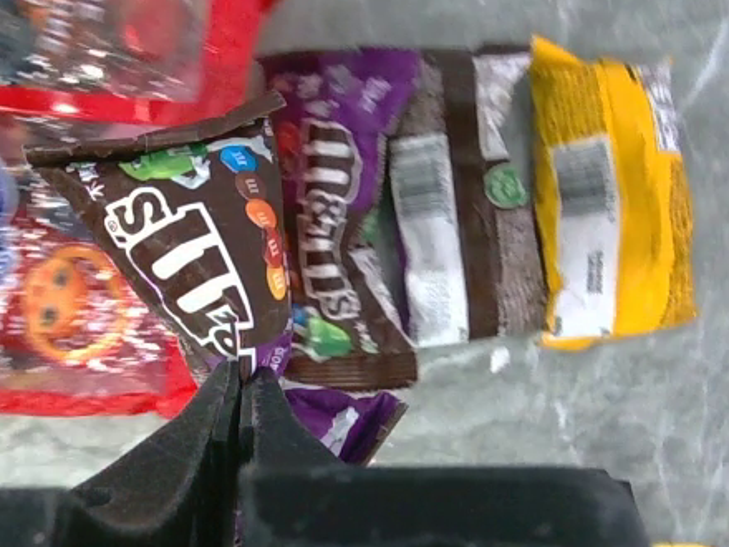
The length of the yellow packet @ [610, 171] is what? A rough figure will do. Answer: 10cm
Which of the dark brown packet @ [183, 204] and the purple packet @ [348, 96] is at the greater distance from the camera? Answer: the purple packet
